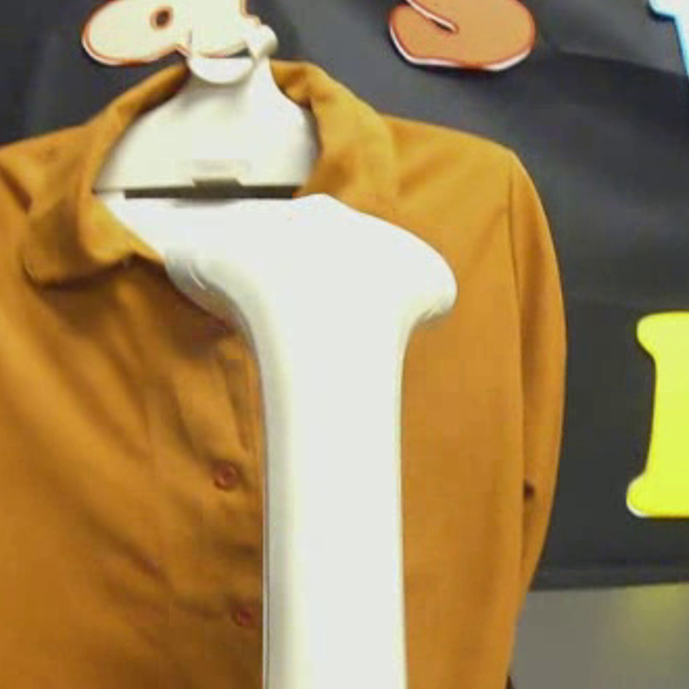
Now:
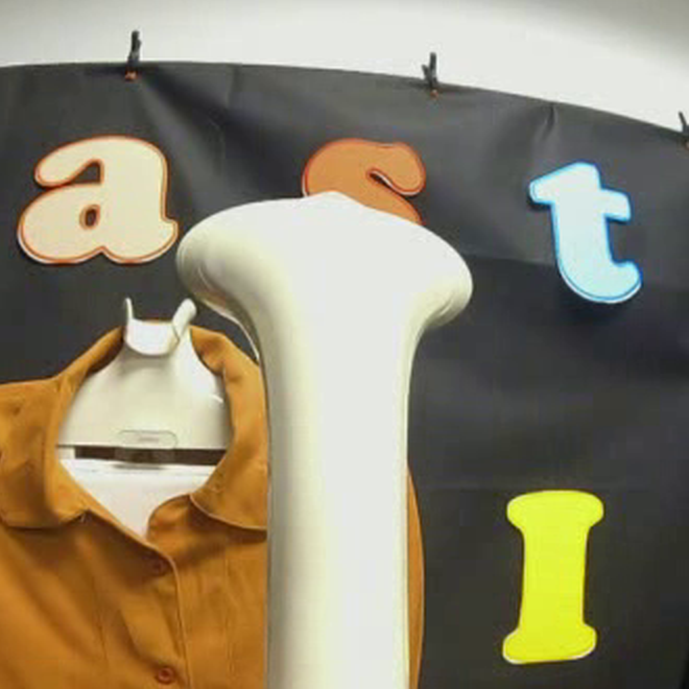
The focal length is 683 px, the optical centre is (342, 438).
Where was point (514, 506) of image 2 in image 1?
[647, 328]
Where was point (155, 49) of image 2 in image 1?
out of view
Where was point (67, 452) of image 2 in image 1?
[115, 194]
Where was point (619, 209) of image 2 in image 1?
out of view
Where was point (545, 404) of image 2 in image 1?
[681, 222]
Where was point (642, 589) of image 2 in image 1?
out of view
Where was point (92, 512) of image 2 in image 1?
[140, 255]
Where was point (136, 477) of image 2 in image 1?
[197, 212]
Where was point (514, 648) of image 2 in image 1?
[640, 498]
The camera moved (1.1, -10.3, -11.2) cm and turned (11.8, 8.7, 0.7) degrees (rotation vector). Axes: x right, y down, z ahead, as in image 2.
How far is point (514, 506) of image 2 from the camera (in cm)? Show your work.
Match in image 1: (647, 328)
Lens distortion: too large to triangulate
Depth ≈ 101.4 cm
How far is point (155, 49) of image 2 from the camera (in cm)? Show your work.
Match in image 1: out of view, so can't triangulate
Depth ≈ 96.2 cm
